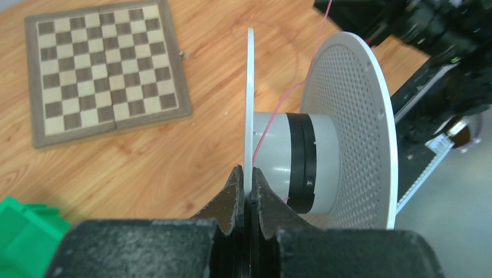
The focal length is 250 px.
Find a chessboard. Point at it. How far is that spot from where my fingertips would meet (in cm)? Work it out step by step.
Where the fingertips would meet: at (248, 170), depth ≈ 14.9 cm
Chessboard: at (108, 87), depth ≈ 48.2 cm
Ahead = object depth - fingertip depth = 48.2 - 14.9 = 33.3 cm
Right of the fingertips ≈ -27.4 cm
Down from the fingertips ≈ -12.3 cm
Total distance = sqrt(ahead^2 + right^2 + down^2) = sqrt(33.3^2 + (-27.4)^2 + (-12.3)^2) = 44.8 cm
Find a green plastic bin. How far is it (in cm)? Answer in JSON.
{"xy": [22, 231], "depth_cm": 42.3}
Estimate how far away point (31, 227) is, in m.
0.427
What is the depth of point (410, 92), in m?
0.582
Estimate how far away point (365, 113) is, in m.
0.130
